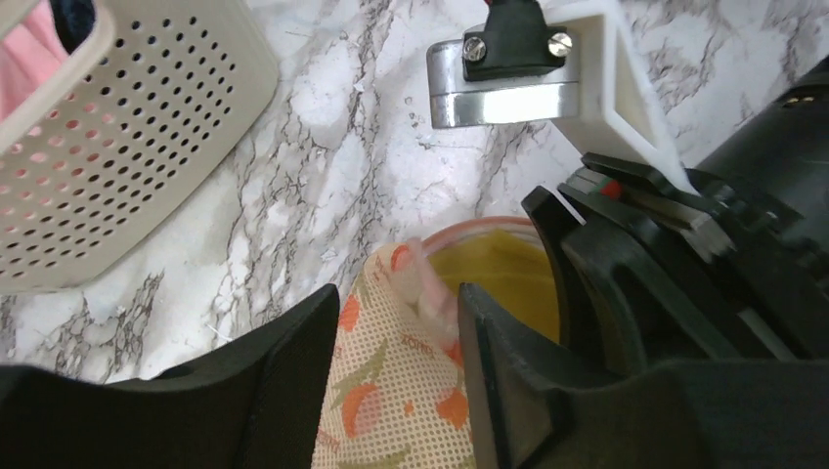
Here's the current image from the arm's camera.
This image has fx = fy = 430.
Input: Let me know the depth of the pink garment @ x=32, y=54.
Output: Approx. 20 cm.
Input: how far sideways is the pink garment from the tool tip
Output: Left 18 cm.
